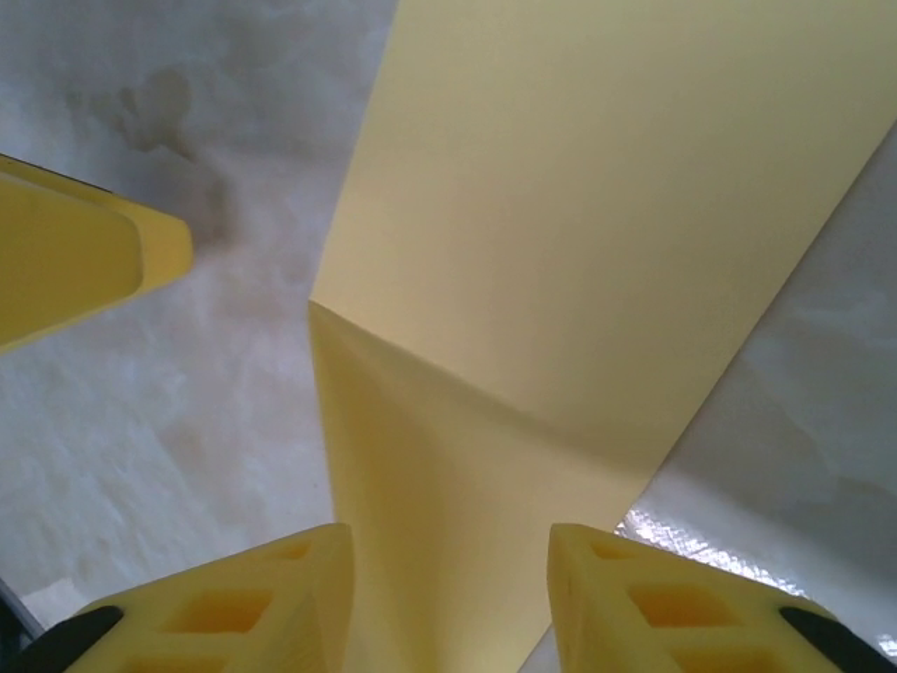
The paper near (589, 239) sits 11.3 cm from the camera.
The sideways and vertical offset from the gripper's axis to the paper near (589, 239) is 2.8 cm to the right and 4.2 cm up.
